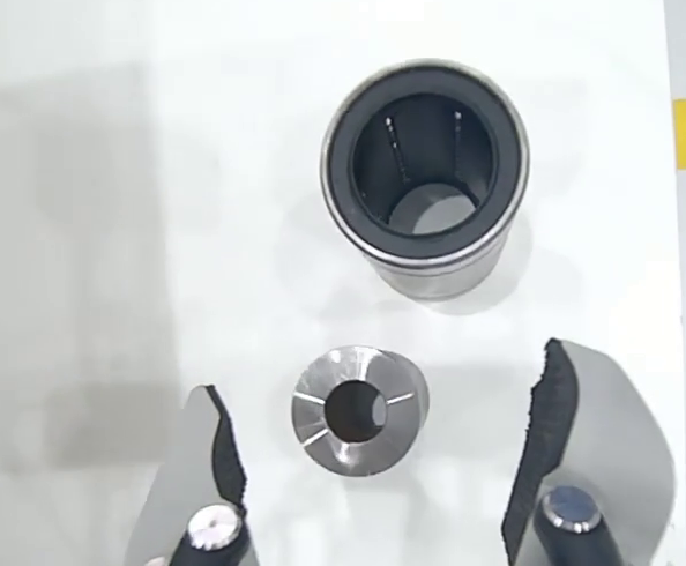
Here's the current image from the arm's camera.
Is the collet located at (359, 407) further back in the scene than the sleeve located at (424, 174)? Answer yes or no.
no

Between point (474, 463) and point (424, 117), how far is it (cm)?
about 11.8 centimeters

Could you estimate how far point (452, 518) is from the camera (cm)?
about 19.1 centimeters

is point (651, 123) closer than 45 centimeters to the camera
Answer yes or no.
yes

